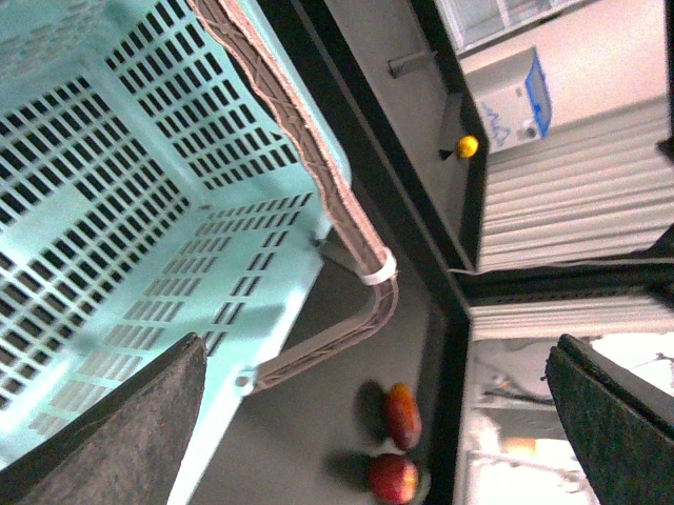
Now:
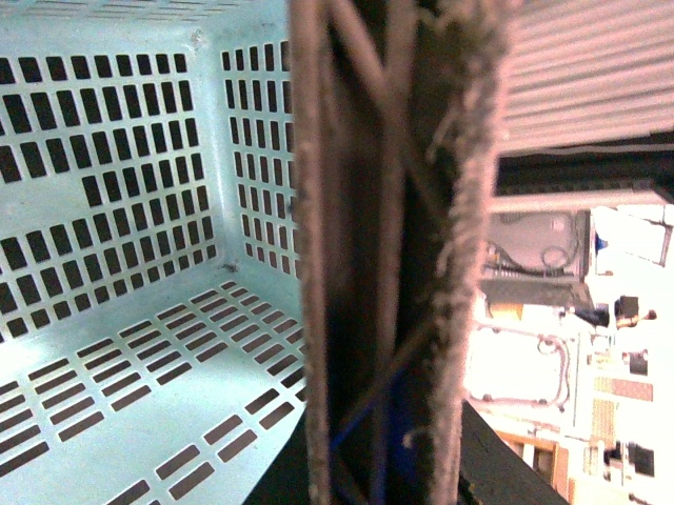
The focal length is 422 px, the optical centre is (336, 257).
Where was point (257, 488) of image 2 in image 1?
on the gripper
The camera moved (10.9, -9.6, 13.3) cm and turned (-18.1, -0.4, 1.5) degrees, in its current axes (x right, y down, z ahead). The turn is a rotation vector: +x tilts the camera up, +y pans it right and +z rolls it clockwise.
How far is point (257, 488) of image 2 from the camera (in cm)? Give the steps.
Same point in image 1: it moves with the camera, so can't triangulate
Estimated depth: about 6.8 cm
